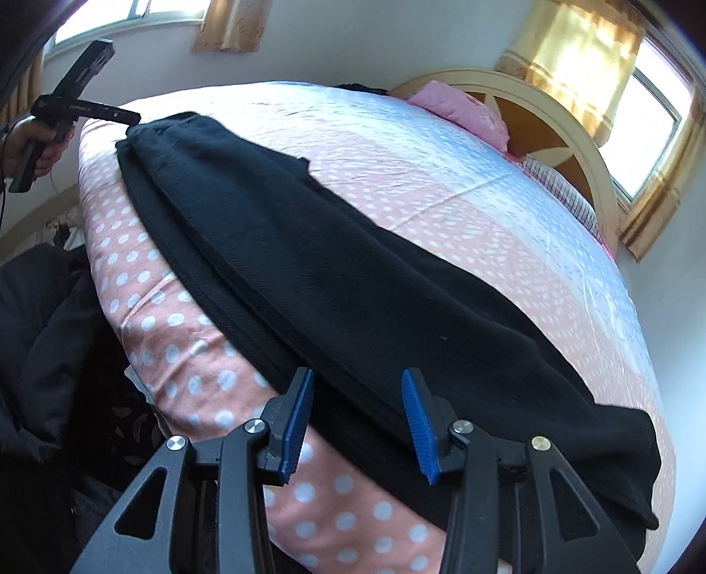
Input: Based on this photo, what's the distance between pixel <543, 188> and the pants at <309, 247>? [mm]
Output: 1382
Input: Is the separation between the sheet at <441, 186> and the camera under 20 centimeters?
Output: Nope.
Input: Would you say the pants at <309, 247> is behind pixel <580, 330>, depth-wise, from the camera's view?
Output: Nope.
